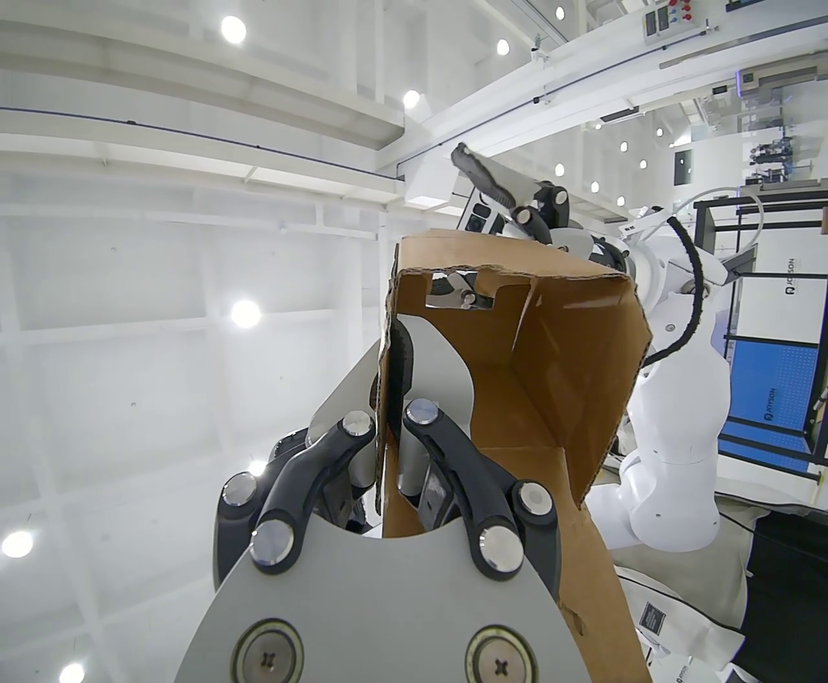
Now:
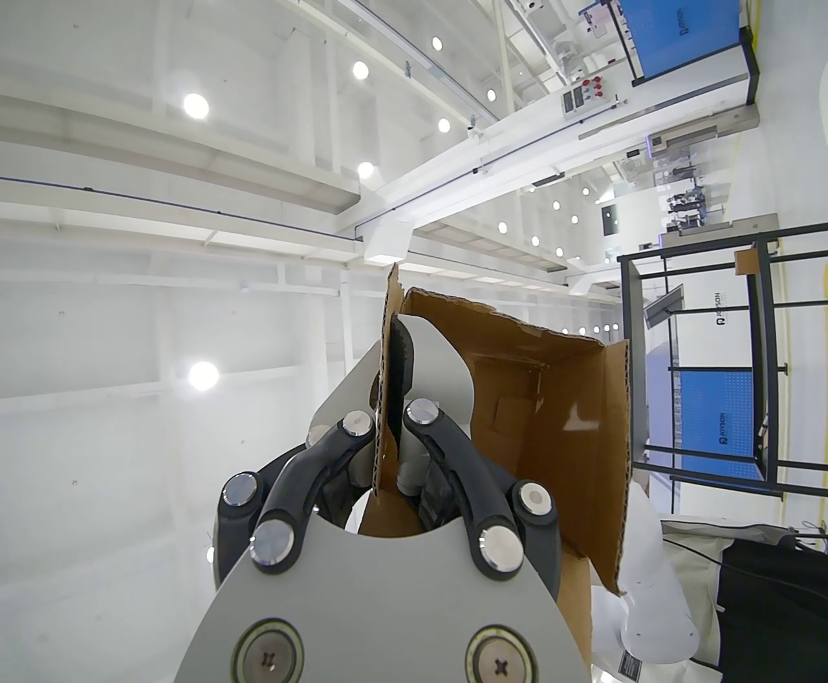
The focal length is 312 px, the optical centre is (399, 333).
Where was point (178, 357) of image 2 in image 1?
[222, 295]
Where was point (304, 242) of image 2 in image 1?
[343, 181]
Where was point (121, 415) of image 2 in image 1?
[176, 344]
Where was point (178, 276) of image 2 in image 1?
[221, 213]
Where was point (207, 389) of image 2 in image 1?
[249, 327]
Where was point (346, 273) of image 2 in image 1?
[385, 215]
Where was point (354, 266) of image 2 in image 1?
[394, 208]
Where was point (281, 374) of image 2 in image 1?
[319, 314]
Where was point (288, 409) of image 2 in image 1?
[325, 348]
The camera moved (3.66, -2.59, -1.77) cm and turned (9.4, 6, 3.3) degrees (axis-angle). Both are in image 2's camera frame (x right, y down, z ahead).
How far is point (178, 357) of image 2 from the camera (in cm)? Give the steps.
In image 1: (222, 295)
Lens distortion: small
Corrected for the turn = (222, 295) rotated by (-9.4, -6, -3.3) degrees = (176, 357)
Shift in x = 176 - 178 = -2 px, too small to triangulate
Estimated depth: about 406.9 cm
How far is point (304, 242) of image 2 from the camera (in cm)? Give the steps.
In image 1: (343, 181)
Lens distortion: small
Corrected for the turn = (343, 181) rotated by (-9.4, -6, -3.3) degrees = (306, 241)
Shift in x = 306 - 304 = 2 px, too small to triangulate
Estimated depth: about 447.7 cm
